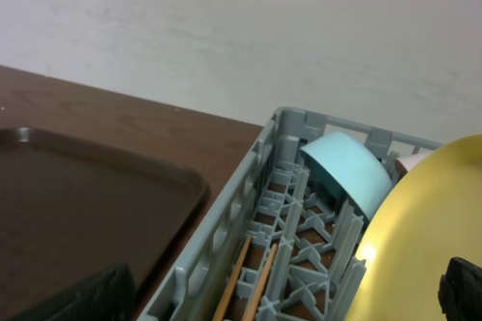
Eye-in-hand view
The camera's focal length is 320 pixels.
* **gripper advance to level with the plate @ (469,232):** 0.110 meters
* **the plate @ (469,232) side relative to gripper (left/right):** Right
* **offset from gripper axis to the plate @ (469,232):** 0.130 meters right, 0.057 meters down
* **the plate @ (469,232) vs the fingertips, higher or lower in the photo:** Higher
